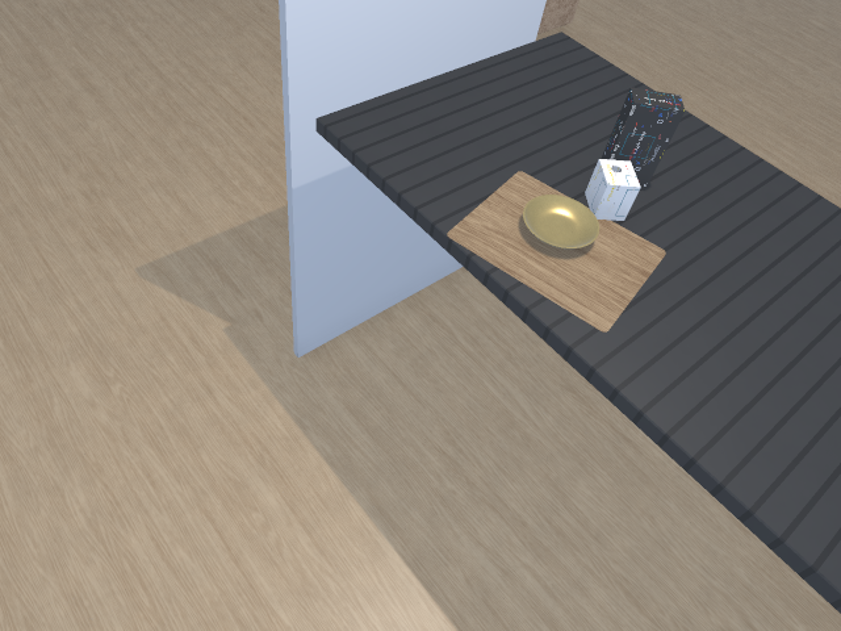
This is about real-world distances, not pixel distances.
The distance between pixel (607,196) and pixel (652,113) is 0.143 m.
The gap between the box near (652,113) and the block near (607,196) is 0.024 m.
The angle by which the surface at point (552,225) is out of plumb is 90°.
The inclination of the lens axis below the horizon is 50°.
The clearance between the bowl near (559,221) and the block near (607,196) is 0.014 m.
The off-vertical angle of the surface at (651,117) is 0°.
